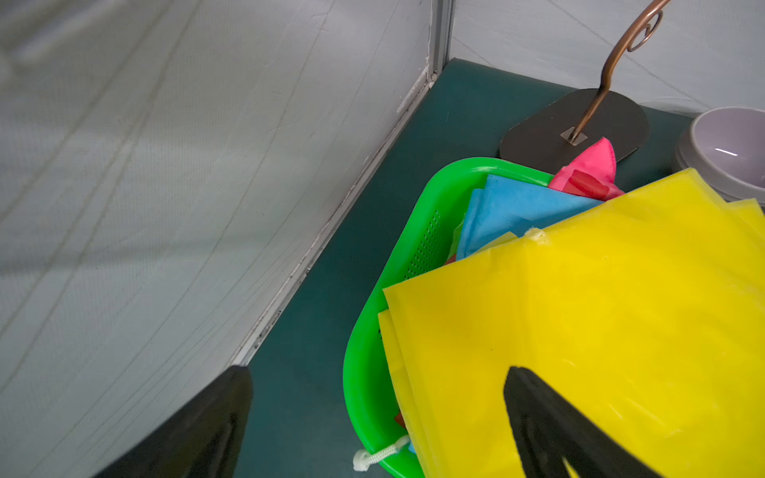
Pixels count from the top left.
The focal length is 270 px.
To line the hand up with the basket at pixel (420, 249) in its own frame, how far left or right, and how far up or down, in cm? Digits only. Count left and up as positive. (-4.0, -4.3)
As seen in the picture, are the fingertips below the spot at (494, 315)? yes
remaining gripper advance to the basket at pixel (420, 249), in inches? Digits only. 6.4
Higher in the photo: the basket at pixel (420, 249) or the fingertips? the basket at pixel (420, 249)
